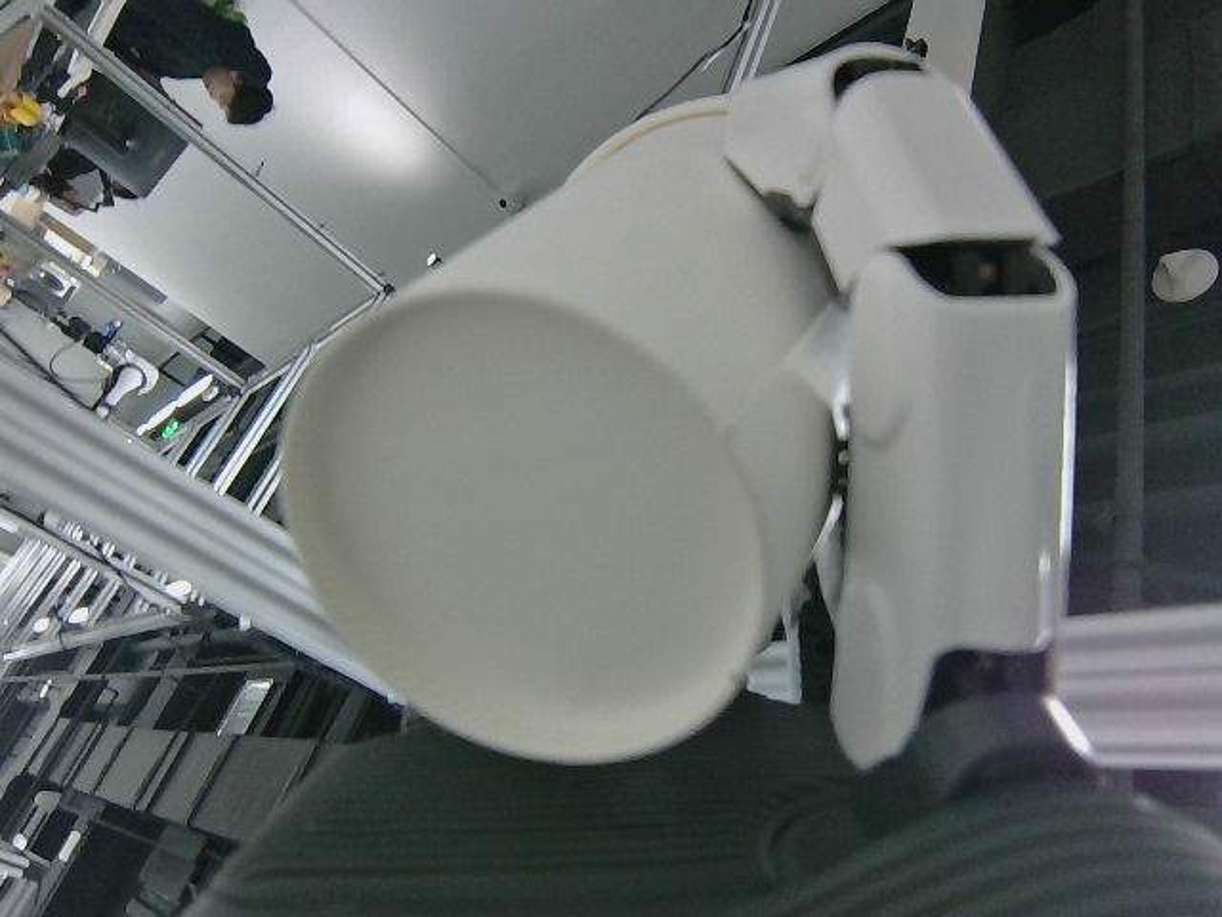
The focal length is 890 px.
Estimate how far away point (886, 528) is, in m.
0.099
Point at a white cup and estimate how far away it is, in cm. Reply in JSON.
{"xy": [558, 459], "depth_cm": 9.8}
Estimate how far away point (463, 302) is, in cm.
9.4
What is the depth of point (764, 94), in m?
0.120
